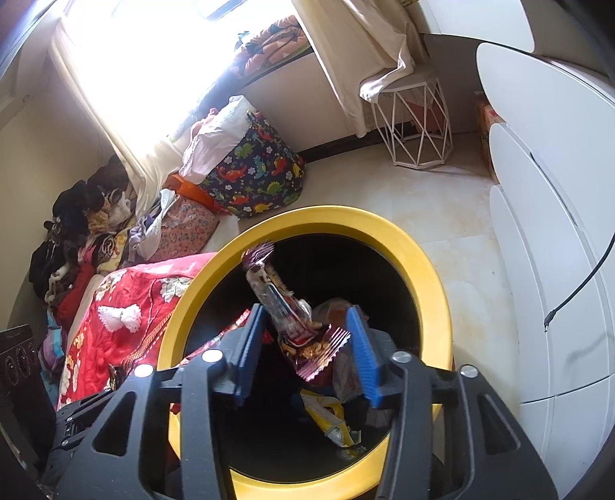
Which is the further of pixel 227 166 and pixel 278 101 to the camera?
pixel 278 101

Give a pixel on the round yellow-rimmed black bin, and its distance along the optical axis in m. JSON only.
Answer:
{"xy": [431, 269], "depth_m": 0.136}

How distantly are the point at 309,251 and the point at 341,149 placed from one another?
4.073ft

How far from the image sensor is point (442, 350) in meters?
0.10

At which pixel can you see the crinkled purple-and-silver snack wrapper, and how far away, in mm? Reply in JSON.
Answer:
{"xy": [285, 308], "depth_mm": 159}

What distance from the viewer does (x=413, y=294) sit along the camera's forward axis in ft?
0.48

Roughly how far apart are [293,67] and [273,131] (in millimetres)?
389

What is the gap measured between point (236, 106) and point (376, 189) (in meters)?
0.80

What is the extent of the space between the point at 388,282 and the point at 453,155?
1.06 m

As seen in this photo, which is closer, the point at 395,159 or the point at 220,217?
the point at 395,159

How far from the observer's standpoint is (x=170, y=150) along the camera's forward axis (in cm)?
141.6

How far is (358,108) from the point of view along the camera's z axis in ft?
3.05

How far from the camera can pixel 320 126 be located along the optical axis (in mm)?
1220

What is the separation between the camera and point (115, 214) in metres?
1.35

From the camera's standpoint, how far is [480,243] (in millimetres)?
618

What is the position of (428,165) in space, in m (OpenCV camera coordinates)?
(0.558, -0.396, 0.924)

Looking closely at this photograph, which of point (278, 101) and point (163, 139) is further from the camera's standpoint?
point (163, 139)

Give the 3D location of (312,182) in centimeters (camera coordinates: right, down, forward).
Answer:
(3.8, -40.1, 130.4)

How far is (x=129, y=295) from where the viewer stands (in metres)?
0.38
